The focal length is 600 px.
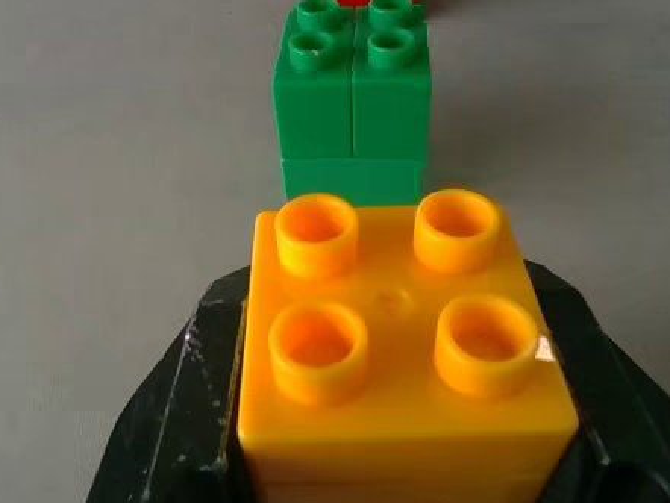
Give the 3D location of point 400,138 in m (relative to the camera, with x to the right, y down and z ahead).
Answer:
(0.014, -0.024, 0.129)

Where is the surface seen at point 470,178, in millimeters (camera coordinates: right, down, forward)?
(33, -18, 146)

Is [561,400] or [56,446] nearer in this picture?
[561,400]

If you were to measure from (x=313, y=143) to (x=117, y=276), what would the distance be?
5.3 cm

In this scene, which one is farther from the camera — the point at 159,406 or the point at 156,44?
the point at 156,44

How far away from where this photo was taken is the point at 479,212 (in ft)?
0.237

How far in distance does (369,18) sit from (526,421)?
101mm

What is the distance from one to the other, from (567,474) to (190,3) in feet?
0.690

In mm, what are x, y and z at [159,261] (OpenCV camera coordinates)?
(-40, 2, 134)

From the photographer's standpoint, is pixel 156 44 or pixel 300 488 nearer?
pixel 300 488

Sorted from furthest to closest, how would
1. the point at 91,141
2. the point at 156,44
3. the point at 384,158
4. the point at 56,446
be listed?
1. the point at 156,44
2. the point at 91,141
3. the point at 384,158
4. the point at 56,446

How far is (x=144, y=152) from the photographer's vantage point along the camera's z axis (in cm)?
16.1

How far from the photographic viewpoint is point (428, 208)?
0.071m

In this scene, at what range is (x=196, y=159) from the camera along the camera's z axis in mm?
157

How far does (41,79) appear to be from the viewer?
0.623 ft

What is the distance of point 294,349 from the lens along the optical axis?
63mm

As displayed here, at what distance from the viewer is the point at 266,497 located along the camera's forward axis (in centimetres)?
6.5

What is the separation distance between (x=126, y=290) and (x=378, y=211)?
0.239 feet

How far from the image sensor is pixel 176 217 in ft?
0.470

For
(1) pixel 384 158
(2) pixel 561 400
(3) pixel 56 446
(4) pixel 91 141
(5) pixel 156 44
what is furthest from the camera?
(5) pixel 156 44

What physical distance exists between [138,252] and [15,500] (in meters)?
0.057

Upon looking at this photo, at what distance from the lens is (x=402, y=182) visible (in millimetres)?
137
